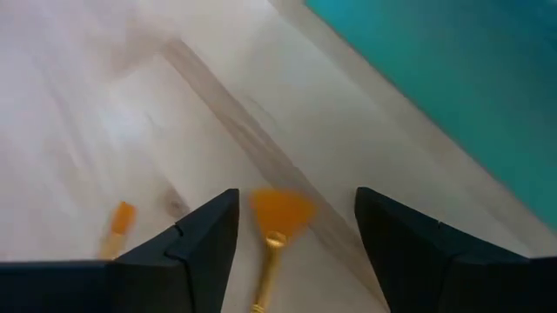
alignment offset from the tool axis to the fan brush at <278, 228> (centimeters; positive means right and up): -1.0, -1.1
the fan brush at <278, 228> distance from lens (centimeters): 11.1
